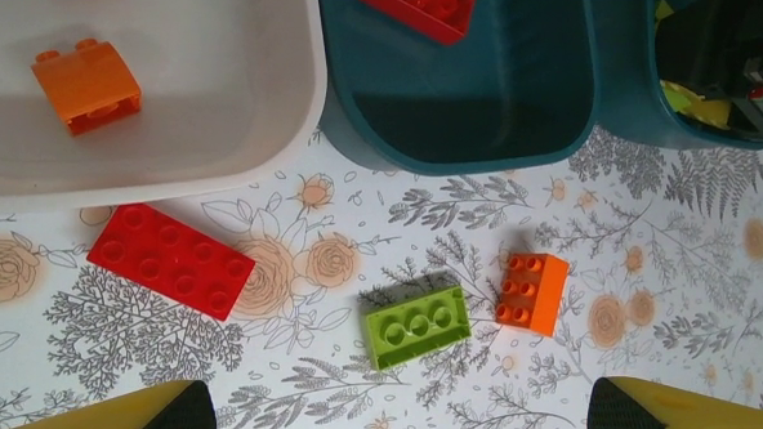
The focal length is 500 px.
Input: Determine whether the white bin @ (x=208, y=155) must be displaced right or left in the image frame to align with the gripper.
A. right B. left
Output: A
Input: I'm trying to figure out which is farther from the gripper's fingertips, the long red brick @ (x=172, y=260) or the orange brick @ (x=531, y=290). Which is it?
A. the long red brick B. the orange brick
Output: B
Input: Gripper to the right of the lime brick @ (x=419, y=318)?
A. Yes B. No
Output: B
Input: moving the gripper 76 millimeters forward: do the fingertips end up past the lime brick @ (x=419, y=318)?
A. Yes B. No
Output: B
